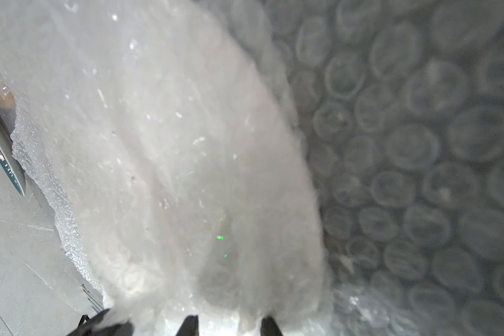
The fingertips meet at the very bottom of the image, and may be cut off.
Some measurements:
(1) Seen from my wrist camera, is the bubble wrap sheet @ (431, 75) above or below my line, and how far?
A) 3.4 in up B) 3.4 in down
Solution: A) 3.4 in up
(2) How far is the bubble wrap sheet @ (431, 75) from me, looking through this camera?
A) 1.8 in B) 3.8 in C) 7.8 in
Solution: A) 1.8 in
